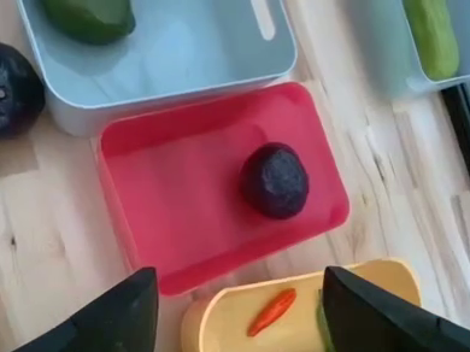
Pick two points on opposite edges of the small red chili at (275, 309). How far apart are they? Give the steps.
Actual size ≈ 6.0 cm
Edges: (249, 336), (295, 289)
Size in pixels = √((295 − 249)² + (336 − 289)²) = 66 px
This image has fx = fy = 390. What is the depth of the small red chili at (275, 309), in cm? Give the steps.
Depth = focal length × actual size ÷ size in pixels = 390 × 6.0 ÷ 66 = 35.5 cm
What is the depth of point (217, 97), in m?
0.29
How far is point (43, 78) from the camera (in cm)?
23.7
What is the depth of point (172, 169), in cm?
34.4
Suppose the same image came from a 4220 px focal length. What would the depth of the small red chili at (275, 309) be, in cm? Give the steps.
Depth = focal length × actual size ÷ size in pixels = 4220 × 6.0 ÷ 66 = 383.6 cm
